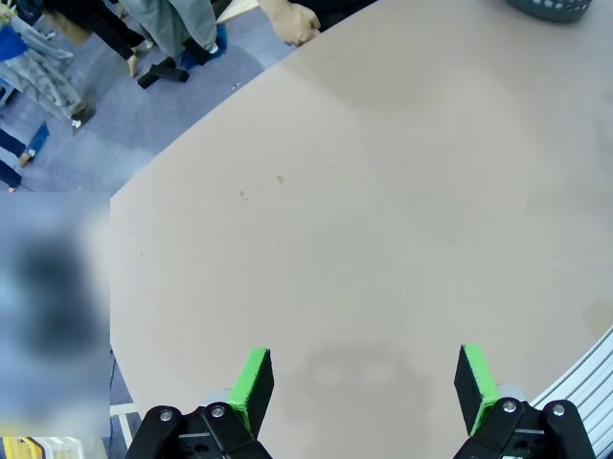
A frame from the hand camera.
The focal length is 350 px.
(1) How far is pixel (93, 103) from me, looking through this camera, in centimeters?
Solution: Approx. 201.2 centimeters.
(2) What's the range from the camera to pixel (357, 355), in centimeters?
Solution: Approx. 36.3 centimeters.
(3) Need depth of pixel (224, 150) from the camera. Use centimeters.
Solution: Approx. 48.4 centimeters.
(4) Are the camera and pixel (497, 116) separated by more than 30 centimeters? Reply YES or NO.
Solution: YES.
